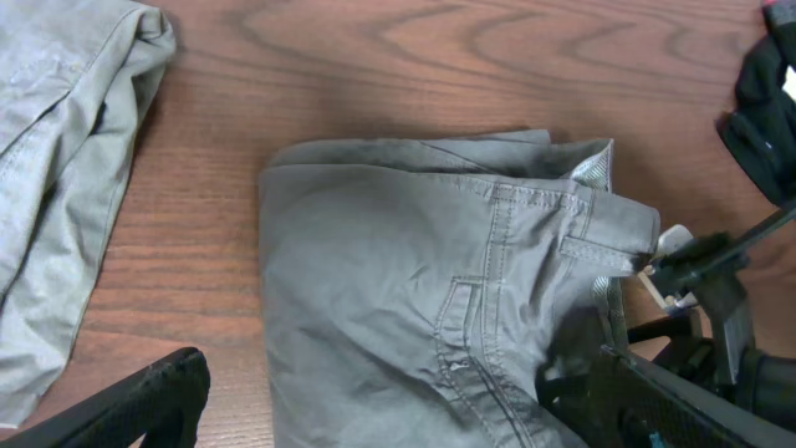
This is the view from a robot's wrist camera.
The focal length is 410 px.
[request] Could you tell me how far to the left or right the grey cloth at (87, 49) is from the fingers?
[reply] Probably 18.8 centimeters to the left.
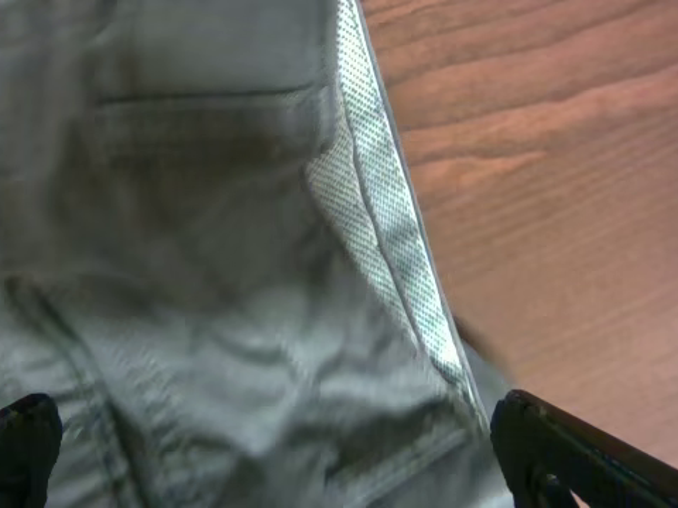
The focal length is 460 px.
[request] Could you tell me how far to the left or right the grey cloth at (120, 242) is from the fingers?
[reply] Probably 6.2 centimeters to the left.
